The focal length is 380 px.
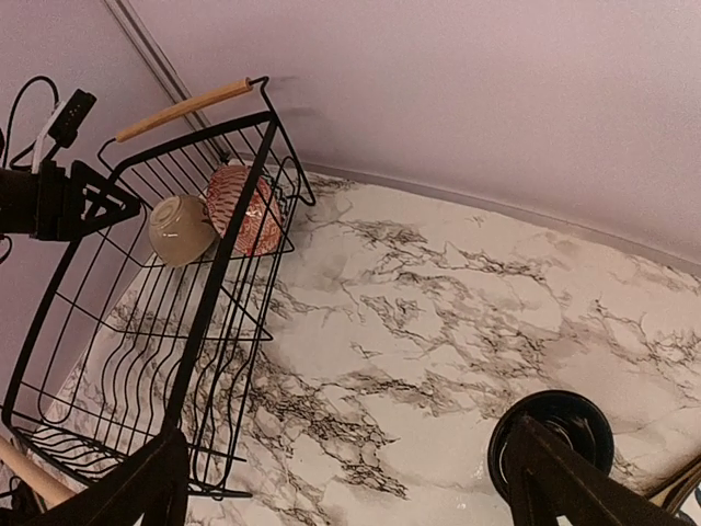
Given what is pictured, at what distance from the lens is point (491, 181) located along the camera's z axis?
1.376ft

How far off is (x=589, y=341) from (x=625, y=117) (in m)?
0.209

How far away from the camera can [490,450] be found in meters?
0.217

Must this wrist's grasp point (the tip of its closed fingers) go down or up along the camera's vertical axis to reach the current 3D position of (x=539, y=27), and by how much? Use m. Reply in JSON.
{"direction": "up", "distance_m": 0.239}

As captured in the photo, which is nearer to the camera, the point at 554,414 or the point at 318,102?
the point at 554,414

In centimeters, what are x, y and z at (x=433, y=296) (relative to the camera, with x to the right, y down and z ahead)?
(9.8, 3.8, 39.2)

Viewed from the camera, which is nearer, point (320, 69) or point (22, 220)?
point (22, 220)

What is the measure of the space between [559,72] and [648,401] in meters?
0.304

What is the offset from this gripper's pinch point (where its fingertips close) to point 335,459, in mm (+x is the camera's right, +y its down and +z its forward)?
(-6, 138, 233)

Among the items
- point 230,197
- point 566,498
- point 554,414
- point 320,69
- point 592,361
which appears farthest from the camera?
point 230,197

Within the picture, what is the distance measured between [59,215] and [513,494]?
344mm

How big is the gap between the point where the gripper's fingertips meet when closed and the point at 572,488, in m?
0.059

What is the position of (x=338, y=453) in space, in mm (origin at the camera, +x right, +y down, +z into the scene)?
(-2, 184, 330)

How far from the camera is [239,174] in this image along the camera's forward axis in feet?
1.581

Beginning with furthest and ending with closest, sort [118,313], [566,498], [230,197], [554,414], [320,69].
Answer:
[118,313], [230,197], [320,69], [554,414], [566,498]

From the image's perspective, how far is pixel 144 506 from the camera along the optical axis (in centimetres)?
6.7

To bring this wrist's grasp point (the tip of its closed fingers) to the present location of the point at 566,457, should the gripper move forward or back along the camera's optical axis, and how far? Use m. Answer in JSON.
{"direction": "back", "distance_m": 0.027}

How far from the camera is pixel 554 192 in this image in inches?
14.55

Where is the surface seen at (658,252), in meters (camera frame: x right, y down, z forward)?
(0.352, -0.009, 0.316)

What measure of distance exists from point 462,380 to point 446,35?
31.9 centimetres

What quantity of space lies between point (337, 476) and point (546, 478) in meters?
0.295

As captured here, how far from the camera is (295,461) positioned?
13.27 inches

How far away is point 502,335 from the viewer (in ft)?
1.119

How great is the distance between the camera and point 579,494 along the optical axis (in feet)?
0.182

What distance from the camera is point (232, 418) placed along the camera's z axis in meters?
0.386

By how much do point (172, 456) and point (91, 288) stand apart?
62.3cm
